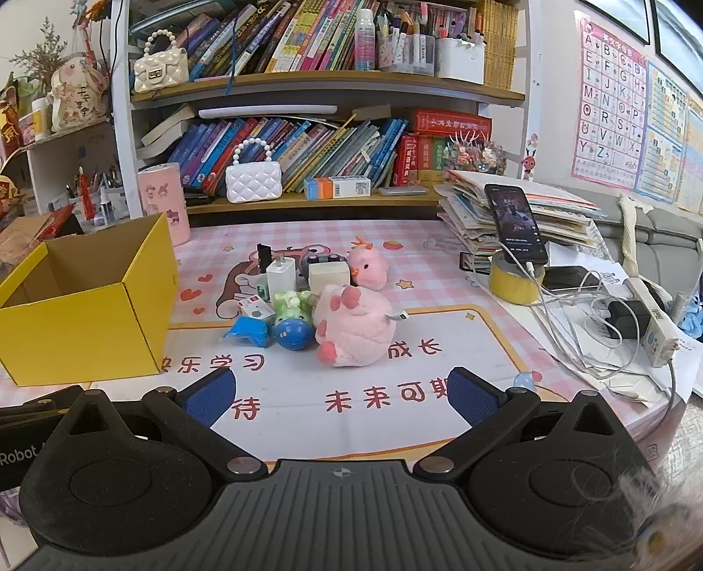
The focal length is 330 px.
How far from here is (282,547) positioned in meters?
0.04

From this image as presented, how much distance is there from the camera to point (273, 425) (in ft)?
0.91

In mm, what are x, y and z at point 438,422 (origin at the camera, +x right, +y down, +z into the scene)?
(92, 122, 279)

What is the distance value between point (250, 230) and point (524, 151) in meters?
0.67

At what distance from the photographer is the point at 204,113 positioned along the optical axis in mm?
605

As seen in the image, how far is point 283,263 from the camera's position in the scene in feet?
1.42

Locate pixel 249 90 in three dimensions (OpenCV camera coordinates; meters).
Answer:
(-0.207, -0.459, 0.626)

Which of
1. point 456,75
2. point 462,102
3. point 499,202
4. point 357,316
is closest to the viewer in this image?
point 357,316

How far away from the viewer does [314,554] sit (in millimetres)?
36

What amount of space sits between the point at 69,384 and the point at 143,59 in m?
0.66

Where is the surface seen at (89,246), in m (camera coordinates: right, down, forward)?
(-0.403, -0.073, 0.412)

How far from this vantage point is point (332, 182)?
705 mm

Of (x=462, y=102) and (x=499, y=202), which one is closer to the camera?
(x=499, y=202)

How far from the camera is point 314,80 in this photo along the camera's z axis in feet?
1.96

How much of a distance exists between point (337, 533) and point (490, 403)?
69 millimetres

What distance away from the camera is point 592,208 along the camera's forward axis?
507mm

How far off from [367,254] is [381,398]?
0.728 feet

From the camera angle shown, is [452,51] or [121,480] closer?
[121,480]

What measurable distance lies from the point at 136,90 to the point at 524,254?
82.9cm

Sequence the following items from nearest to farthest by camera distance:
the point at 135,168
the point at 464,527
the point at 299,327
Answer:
the point at 464,527
the point at 299,327
the point at 135,168

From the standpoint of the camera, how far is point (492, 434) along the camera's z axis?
64 mm

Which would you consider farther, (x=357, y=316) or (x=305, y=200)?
(x=305, y=200)

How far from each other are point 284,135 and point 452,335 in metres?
0.58
